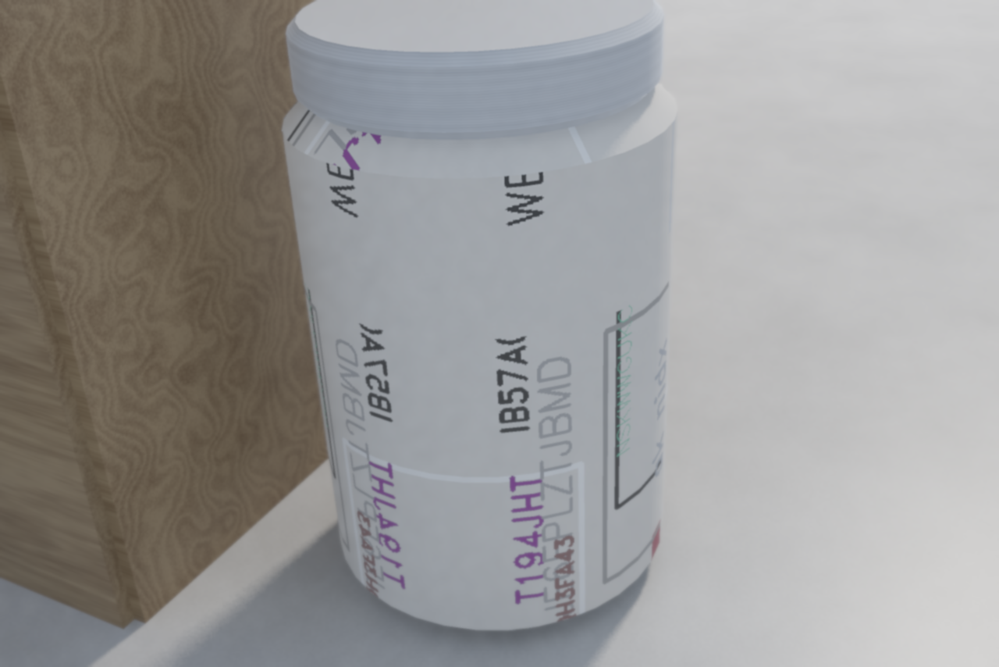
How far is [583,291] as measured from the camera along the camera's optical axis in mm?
200

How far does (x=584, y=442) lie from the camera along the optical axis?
215mm

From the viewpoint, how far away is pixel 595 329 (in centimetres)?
20.5

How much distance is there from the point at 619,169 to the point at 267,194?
99 millimetres

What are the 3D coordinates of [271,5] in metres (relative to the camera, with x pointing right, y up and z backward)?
(-0.051, 0.073, -0.245)

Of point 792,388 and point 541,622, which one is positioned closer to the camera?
point 541,622

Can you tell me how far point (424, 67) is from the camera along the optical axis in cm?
17.9

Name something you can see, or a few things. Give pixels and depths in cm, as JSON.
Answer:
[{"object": "jar", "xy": [488, 294], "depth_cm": 19.5}]

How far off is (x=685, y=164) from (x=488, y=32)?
1.033ft

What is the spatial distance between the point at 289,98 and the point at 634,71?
0.10m

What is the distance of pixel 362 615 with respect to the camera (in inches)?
9.73

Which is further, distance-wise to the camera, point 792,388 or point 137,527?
point 792,388

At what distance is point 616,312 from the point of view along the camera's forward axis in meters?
0.21

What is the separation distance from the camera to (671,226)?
8.63 inches

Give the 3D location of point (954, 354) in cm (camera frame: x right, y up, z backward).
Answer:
(14.0, -0.6, -33.7)

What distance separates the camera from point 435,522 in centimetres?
22.2

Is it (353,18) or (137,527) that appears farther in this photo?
(137,527)

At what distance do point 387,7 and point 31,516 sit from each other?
13.6cm
